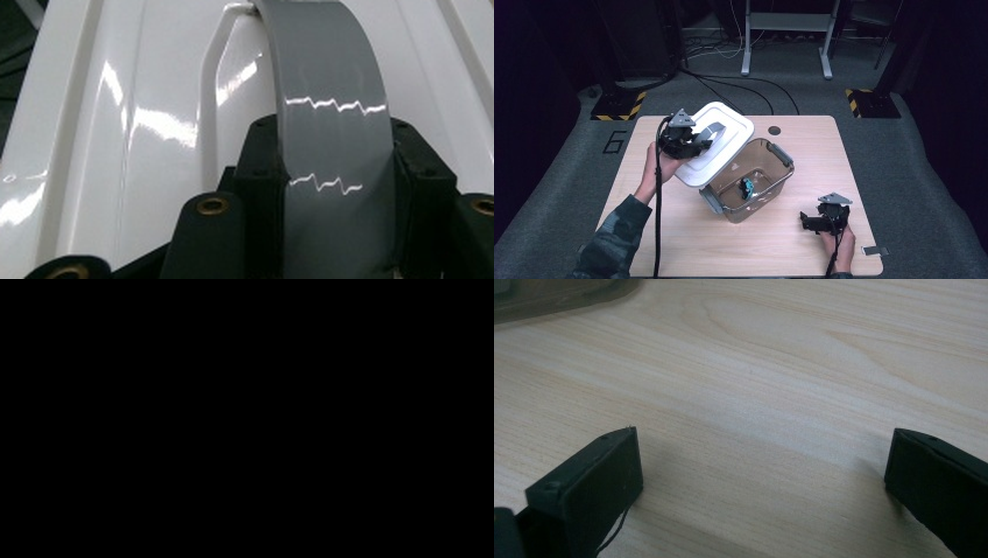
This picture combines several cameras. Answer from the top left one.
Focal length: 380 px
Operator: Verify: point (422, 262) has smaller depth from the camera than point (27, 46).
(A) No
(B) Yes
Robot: (B) Yes
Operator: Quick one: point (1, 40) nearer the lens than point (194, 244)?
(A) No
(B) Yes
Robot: (A) No
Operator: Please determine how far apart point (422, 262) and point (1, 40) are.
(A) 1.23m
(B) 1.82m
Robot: (B) 1.82m
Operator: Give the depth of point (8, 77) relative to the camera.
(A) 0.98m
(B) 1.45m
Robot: (B) 1.45m
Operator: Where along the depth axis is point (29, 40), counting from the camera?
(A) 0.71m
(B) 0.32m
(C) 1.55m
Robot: (C) 1.55m
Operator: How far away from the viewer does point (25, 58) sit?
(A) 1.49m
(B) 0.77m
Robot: (A) 1.49m
